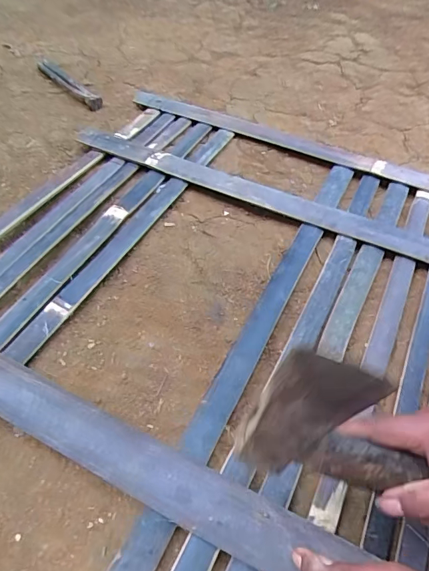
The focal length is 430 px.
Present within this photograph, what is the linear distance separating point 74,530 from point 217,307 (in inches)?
10.65

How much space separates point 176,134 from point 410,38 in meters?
0.722

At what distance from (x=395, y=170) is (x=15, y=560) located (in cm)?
69.1

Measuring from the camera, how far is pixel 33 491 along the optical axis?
38.4 cm

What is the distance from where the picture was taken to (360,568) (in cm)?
31.5

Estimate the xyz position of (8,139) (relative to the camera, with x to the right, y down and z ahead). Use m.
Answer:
(-0.357, -0.253, 0.736)

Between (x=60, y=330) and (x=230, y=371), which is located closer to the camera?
(x=230, y=371)

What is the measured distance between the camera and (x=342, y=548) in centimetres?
33.9

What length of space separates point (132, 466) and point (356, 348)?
0.276 metres

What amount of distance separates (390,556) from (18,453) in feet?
1.113

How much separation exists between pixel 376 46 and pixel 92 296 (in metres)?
0.923

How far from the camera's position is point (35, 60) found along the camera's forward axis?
0.911 m

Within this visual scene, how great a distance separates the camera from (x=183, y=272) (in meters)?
0.552

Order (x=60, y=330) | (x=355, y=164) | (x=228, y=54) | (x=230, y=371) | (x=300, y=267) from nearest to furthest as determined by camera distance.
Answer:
(x=230, y=371) → (x=60, y=330) → (x=300, y=267) → (x=355, y=164) → (x=228, y=54)

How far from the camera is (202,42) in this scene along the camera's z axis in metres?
1.002

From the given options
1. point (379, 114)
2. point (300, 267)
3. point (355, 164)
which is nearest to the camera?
point (300, 267)

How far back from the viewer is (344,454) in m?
0.291

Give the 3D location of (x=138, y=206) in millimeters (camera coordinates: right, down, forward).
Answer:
(-110, -115, 620)

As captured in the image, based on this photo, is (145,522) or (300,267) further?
(300,267)

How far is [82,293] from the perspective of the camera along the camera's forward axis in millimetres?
513

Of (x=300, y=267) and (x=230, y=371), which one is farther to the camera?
(x=300, y=267)

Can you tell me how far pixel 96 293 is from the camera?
0.533 metres

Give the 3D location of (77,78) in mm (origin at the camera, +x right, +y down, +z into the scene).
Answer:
(-283, -428, 880)
